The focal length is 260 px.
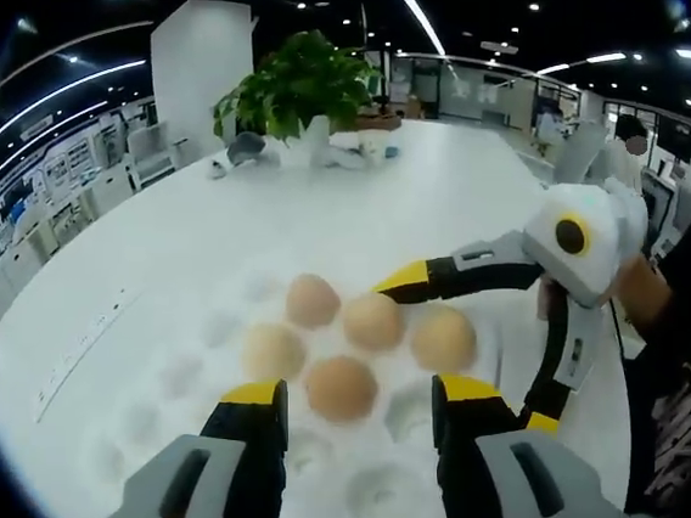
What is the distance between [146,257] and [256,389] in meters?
0.384

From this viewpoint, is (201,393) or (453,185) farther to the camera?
(453,185)

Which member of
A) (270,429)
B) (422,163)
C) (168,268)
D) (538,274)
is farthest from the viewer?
(422,163)

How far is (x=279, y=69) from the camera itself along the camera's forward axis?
0.420m

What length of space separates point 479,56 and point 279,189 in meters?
6.365

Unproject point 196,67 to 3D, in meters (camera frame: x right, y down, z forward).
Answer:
(-1.724, -2.177, 1.953)

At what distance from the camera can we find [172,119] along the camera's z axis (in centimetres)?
240.1

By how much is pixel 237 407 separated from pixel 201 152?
3.197 metres

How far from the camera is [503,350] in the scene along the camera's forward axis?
0.596ft

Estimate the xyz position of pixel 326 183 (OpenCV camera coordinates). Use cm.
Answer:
(-3.9, -15.4, 50.6)

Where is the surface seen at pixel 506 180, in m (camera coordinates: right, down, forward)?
(0.393, -0.193, 0.521)

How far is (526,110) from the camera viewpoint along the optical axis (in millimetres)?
4095

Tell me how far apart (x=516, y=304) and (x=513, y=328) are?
0.035m

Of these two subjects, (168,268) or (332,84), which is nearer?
(168,268)

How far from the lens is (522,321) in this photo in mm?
203

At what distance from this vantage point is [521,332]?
0.193 meters

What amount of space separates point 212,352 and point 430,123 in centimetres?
157.9

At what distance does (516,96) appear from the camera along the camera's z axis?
159.33 inches

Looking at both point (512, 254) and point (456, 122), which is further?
point (456, 122)

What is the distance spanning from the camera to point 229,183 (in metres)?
0.567

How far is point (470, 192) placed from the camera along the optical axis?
0.451m

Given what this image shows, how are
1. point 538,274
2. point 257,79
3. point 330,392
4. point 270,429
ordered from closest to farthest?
point 270,429 → point 330,392 → point 538,274 → point 257,79

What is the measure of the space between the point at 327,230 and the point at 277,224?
0.082 meters
